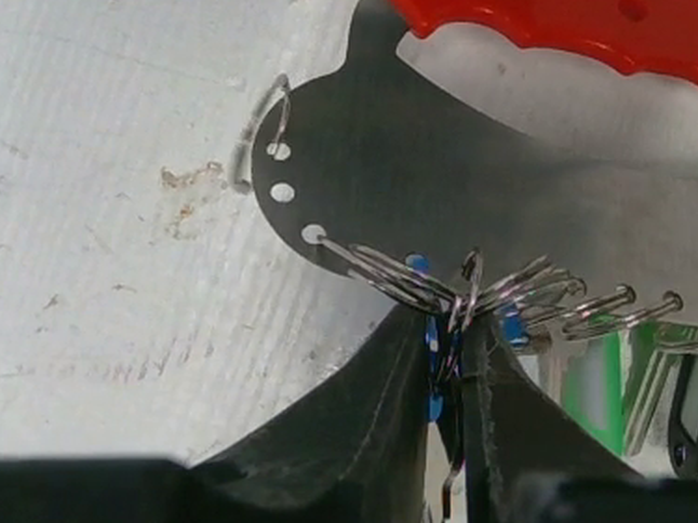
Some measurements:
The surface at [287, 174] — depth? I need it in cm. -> About 14.3 cm from the camera.
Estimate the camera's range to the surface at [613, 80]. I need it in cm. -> I'd say 19.0 cm.
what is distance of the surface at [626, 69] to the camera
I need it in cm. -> That's 18.0 cm.
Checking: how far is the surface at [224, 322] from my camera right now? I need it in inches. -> It's roughly 8.3 in from the lens.
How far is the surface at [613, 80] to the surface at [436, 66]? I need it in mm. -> ~44 mm
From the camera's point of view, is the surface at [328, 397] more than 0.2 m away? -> no
